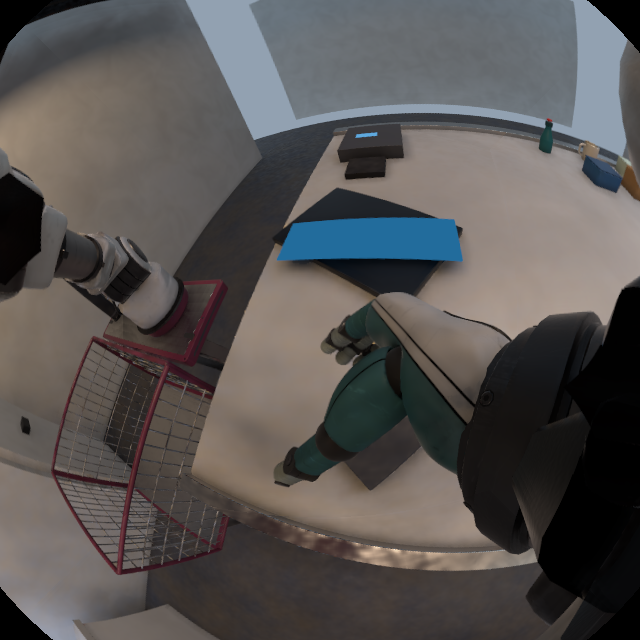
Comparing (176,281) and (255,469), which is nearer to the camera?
(255,469)

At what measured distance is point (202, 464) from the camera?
0.345m

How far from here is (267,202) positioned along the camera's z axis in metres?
2.466

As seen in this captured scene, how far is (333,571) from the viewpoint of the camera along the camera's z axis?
0.741 m

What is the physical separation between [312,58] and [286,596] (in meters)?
7.323

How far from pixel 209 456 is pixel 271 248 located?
6.044 ft

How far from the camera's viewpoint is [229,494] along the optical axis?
1.012 ft

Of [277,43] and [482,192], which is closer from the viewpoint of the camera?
[482,192]

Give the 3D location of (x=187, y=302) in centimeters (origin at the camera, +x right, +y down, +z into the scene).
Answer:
(-33.0, -4.4, 56.6)

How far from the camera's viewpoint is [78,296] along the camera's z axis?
4.311 feet

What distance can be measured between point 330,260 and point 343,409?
0.412 metres

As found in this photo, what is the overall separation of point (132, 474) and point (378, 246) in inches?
25.48

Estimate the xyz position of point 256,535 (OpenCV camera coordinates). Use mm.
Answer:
(-321, 1088, 911)

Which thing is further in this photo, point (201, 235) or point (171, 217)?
point (201, 235)

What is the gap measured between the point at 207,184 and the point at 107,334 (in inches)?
102.40

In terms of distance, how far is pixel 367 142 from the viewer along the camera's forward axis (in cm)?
69.7

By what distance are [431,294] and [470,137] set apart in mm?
860

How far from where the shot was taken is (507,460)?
0.031m

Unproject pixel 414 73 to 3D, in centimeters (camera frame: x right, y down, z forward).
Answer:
(192.9, -503.3, 308.9)

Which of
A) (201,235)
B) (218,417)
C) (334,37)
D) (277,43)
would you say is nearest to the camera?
(218,417)

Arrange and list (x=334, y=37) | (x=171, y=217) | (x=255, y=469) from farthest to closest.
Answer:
(x=334, y=37)
(x=171, y=217)
(x=255, y=469)

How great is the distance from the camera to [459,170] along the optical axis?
575mm

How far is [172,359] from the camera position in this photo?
496 mm
